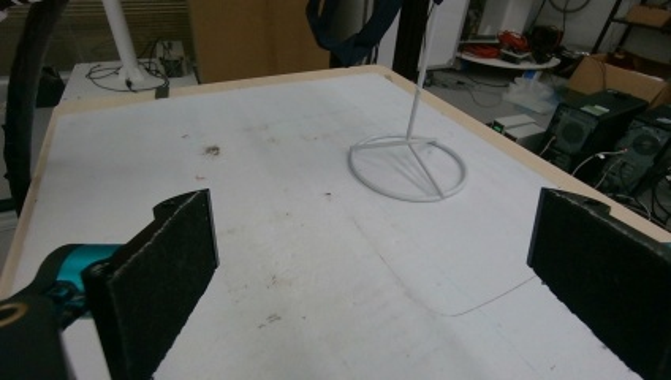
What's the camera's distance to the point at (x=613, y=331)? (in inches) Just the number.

2.7

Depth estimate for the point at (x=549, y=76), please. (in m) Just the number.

2.698

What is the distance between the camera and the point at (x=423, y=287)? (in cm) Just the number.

26.7

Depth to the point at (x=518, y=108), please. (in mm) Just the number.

2231

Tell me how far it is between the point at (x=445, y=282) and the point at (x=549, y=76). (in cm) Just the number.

306.3

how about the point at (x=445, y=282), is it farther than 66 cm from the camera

no

